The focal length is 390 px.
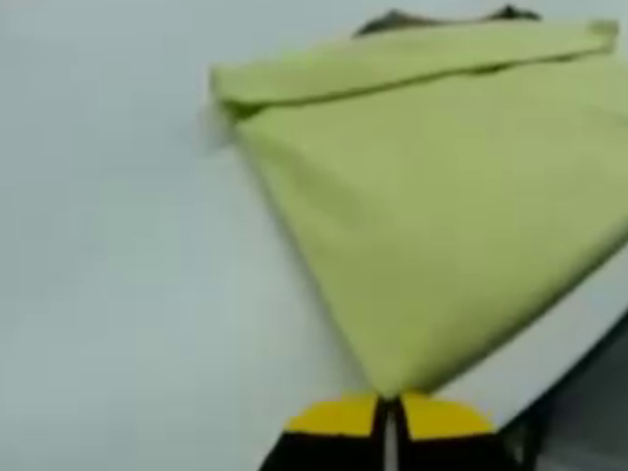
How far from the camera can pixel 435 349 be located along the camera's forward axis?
129mm

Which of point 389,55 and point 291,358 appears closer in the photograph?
point 291,358

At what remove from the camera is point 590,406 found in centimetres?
12.7

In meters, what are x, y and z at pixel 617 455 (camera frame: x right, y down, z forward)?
(0.132, 0.104, 0.114)

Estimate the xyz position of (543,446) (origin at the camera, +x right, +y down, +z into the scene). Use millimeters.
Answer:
(89, 88, 121)

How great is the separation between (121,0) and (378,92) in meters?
0.264

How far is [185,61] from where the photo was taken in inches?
8.72

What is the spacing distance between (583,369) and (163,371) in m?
0.176

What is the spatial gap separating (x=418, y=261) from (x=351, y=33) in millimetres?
177

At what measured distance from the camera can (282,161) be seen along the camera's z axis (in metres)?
0.174

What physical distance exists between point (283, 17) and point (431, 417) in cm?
26.5

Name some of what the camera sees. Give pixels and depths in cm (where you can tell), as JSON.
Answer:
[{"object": "yellow-green garment", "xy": [468, 187], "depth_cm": 16.3}, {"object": "white table", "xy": [24, 205]}, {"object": "dark strip", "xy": [437, 20]}]

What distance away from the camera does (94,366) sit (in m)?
0.131

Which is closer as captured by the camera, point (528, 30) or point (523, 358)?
point (523, 358)

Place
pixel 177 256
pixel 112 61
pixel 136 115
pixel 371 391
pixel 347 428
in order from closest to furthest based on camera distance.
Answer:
pixel 347 428 < pixel 371 391 < pixel 177 256 < pixel 136 115 < pixel 112 61

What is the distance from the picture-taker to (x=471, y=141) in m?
0.179

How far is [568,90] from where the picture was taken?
0.680 ft

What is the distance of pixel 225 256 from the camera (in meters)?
0.156
